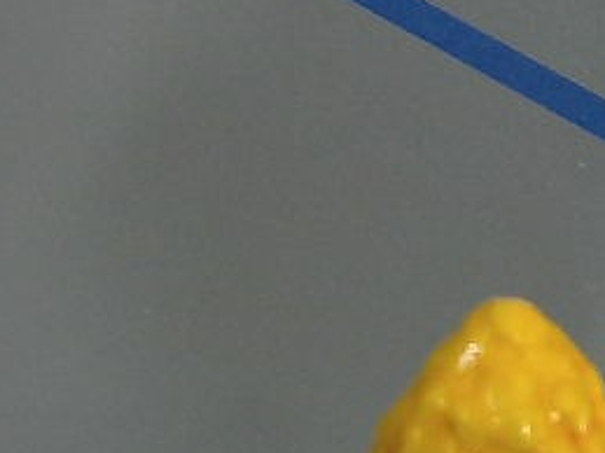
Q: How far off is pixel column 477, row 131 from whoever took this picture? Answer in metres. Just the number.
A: 0.304
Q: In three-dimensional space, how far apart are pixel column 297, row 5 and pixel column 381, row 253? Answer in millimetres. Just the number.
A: 76
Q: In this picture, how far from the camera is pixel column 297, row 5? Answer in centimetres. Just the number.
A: 31.1
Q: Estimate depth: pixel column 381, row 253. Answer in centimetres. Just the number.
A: 31.3
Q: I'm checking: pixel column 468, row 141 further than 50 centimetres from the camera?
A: No.
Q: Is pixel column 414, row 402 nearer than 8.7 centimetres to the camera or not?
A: No.
